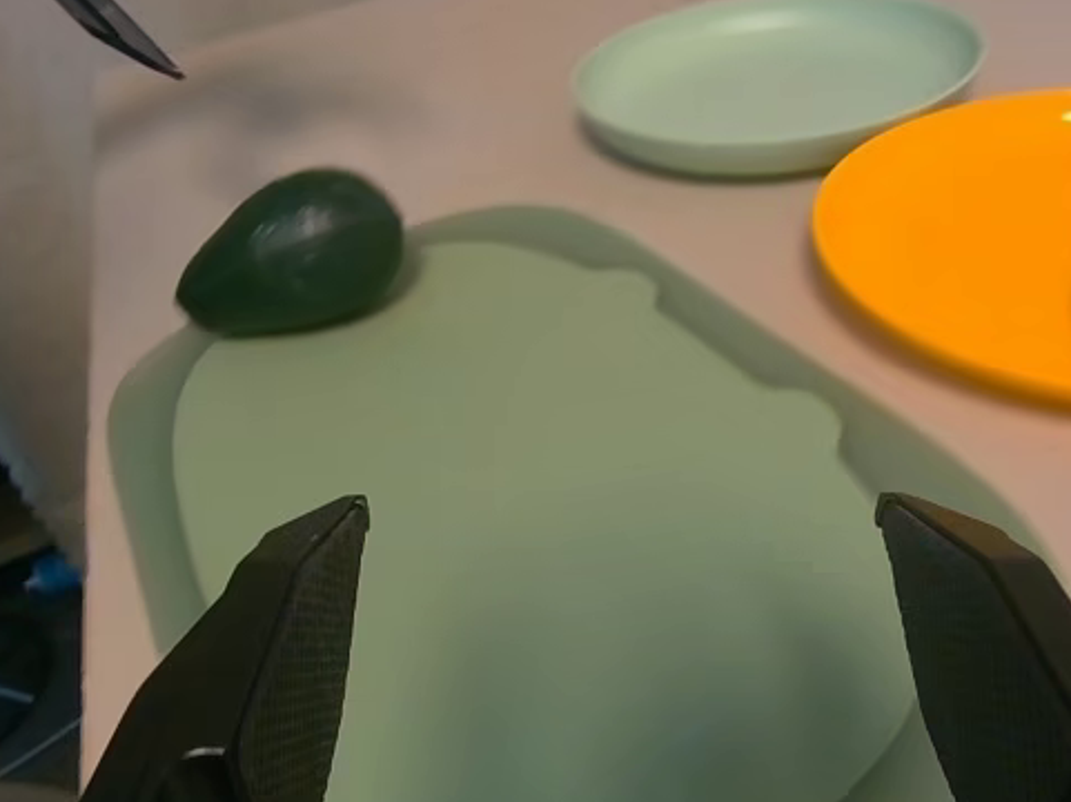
Imagine wiping the image blank with a sideways stroke beginning at the right border. Does the yellow plate located at 967,223 vanish ahead of the centre point?
yes
To slide the yellow plate located at 967,223 to the horizontal centre of the photo, which way should it move, left or right?
left
